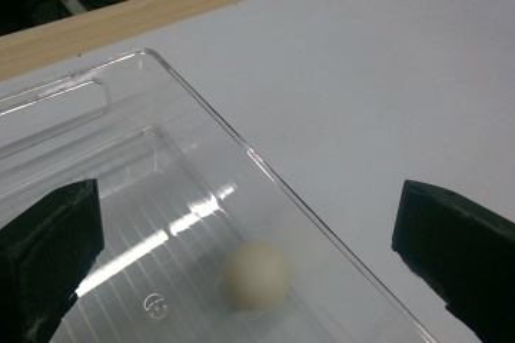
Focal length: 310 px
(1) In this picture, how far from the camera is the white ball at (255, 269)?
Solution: approximately 210mm
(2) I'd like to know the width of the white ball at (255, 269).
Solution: approximately 45mm
